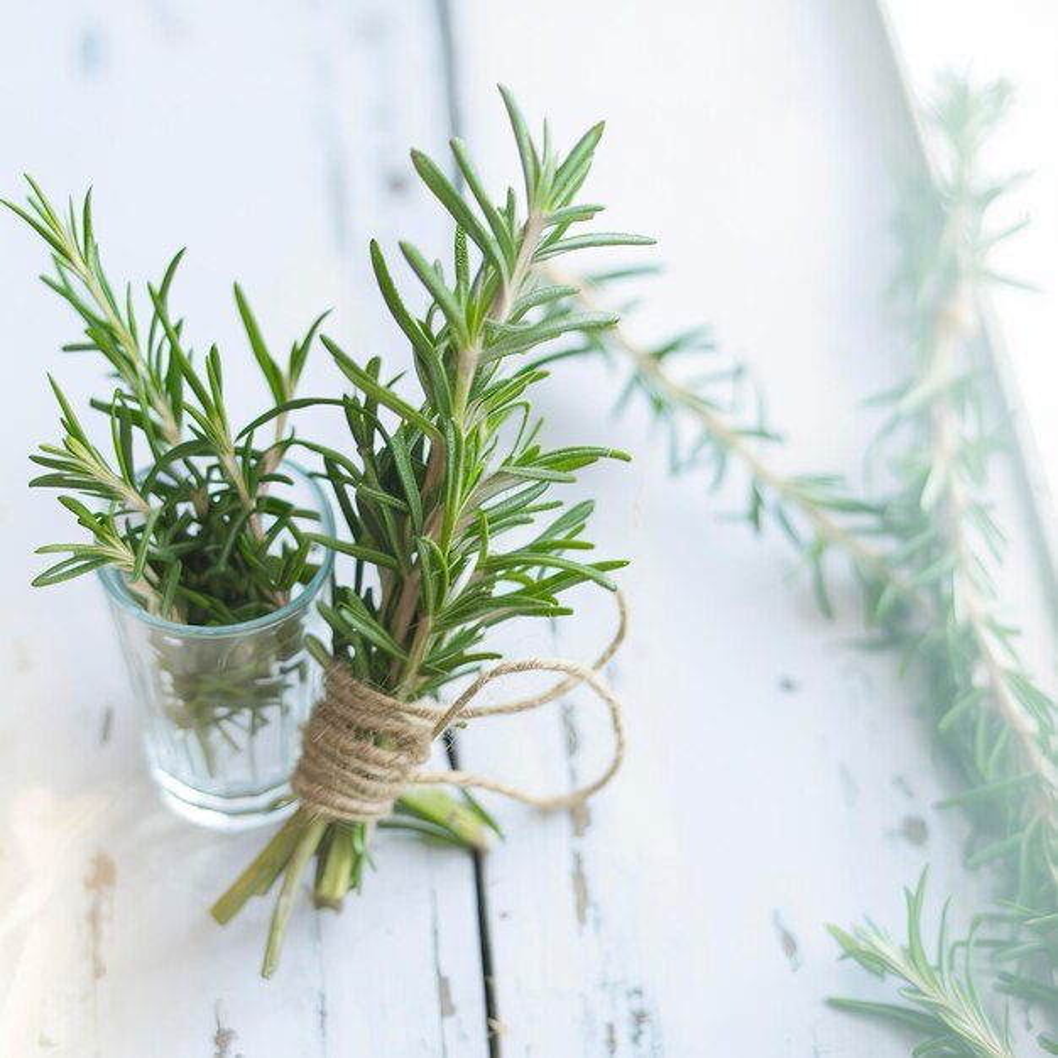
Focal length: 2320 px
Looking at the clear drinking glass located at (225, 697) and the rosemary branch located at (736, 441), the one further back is the rosemary branch.
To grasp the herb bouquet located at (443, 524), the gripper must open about eight centimetres.
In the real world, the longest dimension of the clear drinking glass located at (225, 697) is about eight centimetres.
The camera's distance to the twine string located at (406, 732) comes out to forty-seven centimetres.
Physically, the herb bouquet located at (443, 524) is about seventeen centimetres in length.
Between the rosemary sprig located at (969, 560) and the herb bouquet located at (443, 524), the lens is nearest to the herb bouquet.
